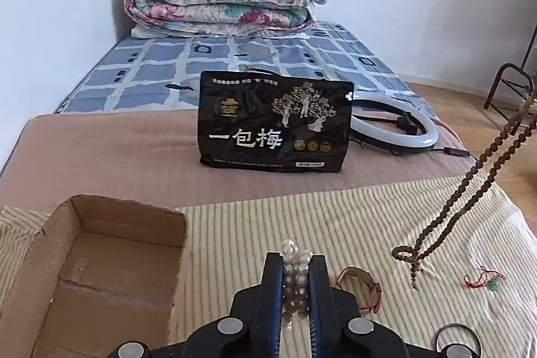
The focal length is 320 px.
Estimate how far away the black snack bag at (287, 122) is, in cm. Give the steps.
Physical span ≈ 23.1 cm
Opposite edges: (198, 116), (349, 127)
Span in pixels = sqrt((349 - 198)^2 + (127 - 116)^2) = 151 px
Depth = focal length * physical span / span in pixels = 320 * 23.1 / 151 = 49.0 cm
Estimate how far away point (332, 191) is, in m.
0.484
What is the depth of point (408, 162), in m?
0.589
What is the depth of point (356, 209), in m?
0.468
